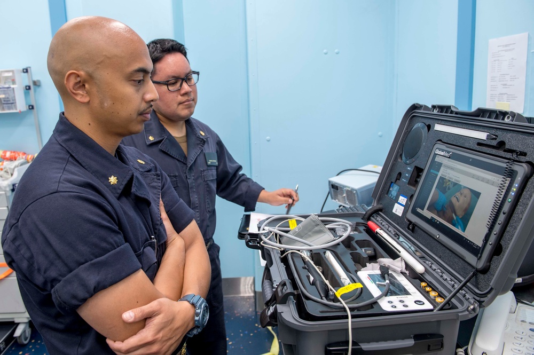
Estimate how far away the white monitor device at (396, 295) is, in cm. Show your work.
Endpoints: (357, 273), (433, 308)
Physical size ≈ 19.4 cm
Size in the image = sqrt((433 - 357)^2 + (308 - 273)^2) = 84 px
Focal length ≈ 380 px
Depth = focal length * physical size / size in the image = 380 * 19.4 / 84 = 87.8 cm
